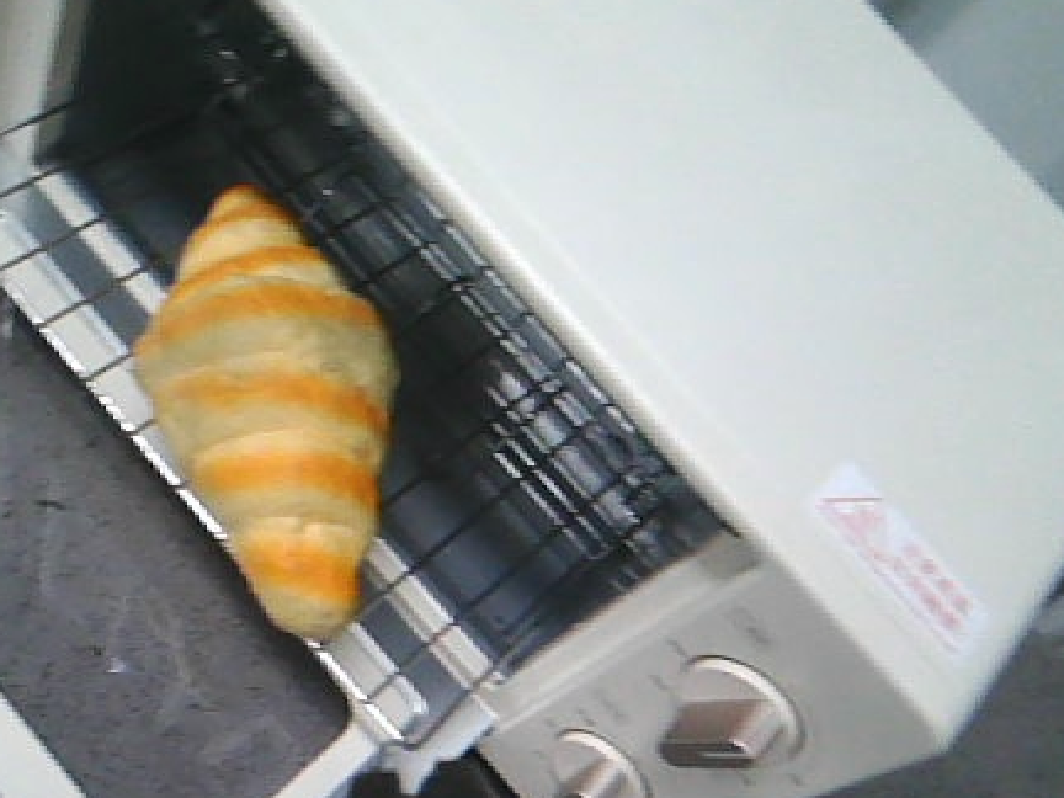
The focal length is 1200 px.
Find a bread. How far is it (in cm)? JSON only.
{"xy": [264, 360], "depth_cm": 35.5}
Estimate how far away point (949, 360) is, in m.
0.346
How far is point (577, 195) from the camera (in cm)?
31.3
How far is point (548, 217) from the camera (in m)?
0.305
